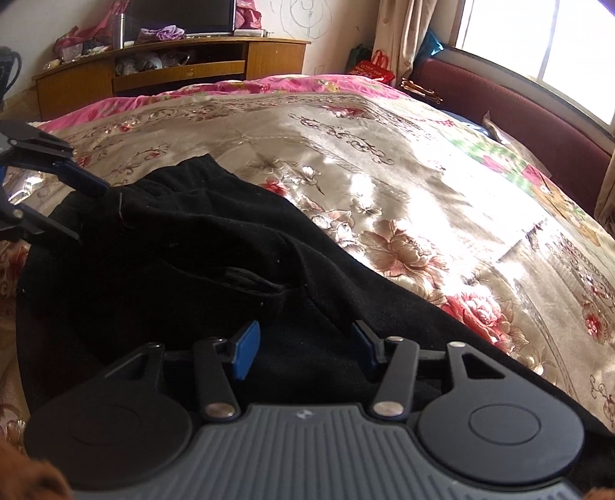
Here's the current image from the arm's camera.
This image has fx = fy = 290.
The range from the camera to the wooden TV cabinet at (x=173, y=73) is 95 cm.
The image puts point (x=487, y=113) at a depth of 143 cm.
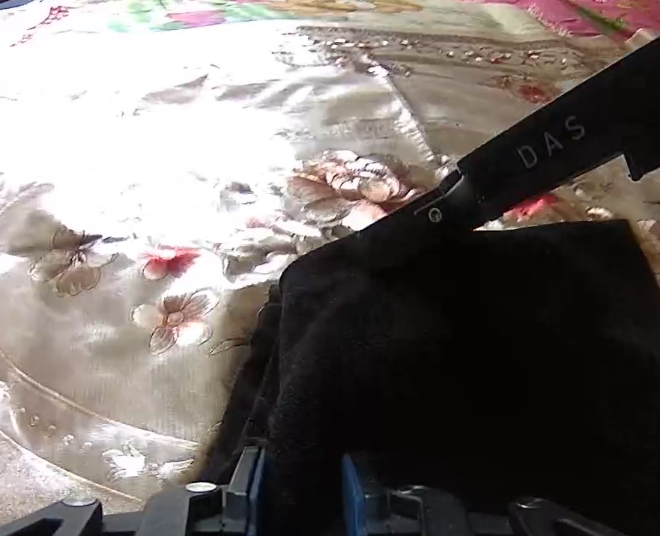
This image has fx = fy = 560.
The range from the camera to point (x=261, y=50) is 64 cm.
The image puts the flowered bedspread at (x=58, y=232) at a depth of 31 cm.
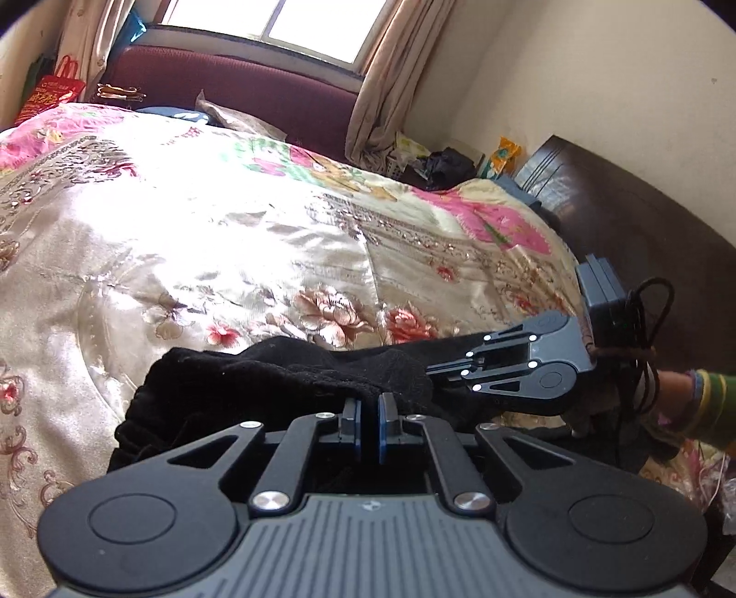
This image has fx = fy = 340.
The range from the camera to point (x=569, y=385) is 21 cm.
The image puts point (x=169, y=240) at a depth of 36 cm.
